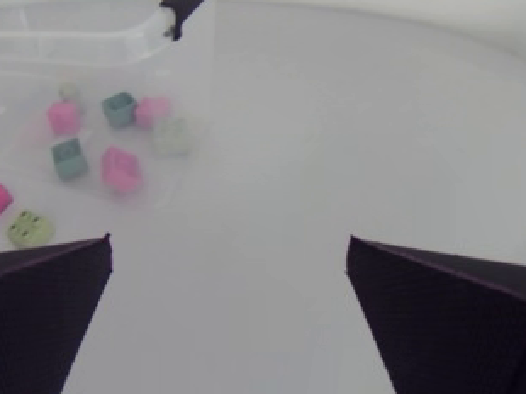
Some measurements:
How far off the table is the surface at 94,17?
11.4 cm
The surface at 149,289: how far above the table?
0.0 cm
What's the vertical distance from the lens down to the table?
26.5 cm
